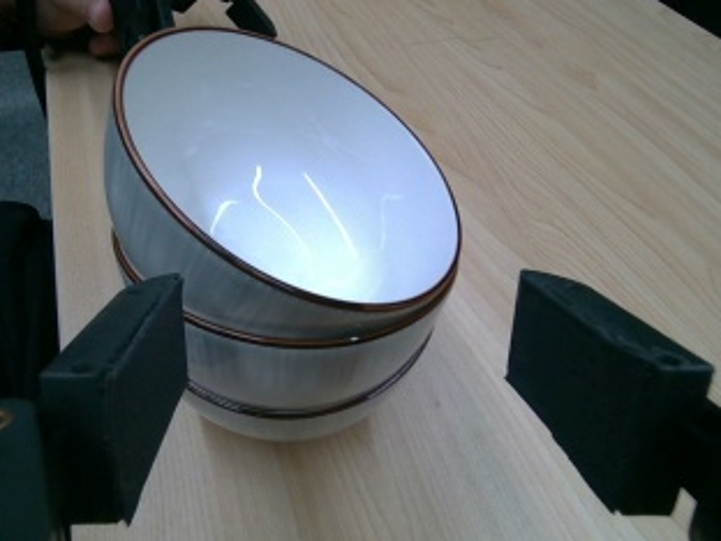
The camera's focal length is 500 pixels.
Distance of the point at [322, 102] from the lens? Measure in millimeters. No need to be exact. -> About 184 millimetres.
Is the point at [497, 458] farther from the camera than the point at [10, 313], or is it the other way around? -> The point at [10, 313].
I need to know: is the point at [340, 493] nearer the camera than the point at [454, 216] is? Answer yes or no. -> No.
How far back from the lens is the point at [301, 65]? Measure in millimeters. No need to be exact. -> About 183 millimetres.
Give the depth of the point at [581, 31] relative to the camera. Measure in millimeters. No need to be exact. -> About 489 millimetres.
The point at [10, 313] is how far from the point at [322, 102]? Measure in millimeters. No need to be exact. -> About 236 millimetres.
